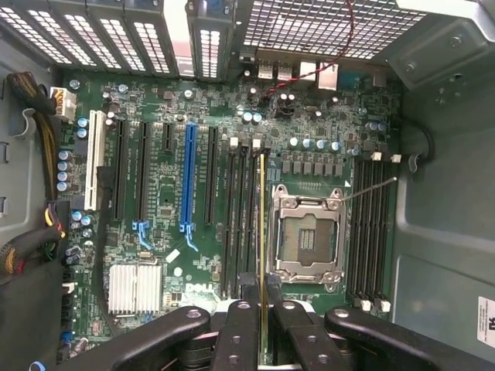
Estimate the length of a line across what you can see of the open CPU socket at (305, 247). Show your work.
Real size ~ 8.4 cm
Endpoints: (303, 283), (309, 196)
Apparent size = sqrt((309 - 303)**2 + (283 - 196)**2) = 87 px
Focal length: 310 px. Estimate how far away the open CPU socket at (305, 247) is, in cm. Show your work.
Depth = focal length * real size / apparent size = 310 * 8.4 / 87 = 29.9 cm
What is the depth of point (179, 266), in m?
0.29
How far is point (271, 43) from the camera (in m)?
0.25
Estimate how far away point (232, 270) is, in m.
0.29
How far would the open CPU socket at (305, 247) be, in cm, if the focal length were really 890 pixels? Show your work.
Depth = focal length * real size / apparent size = 890 * 8.4 / 87 = 85.9 cm
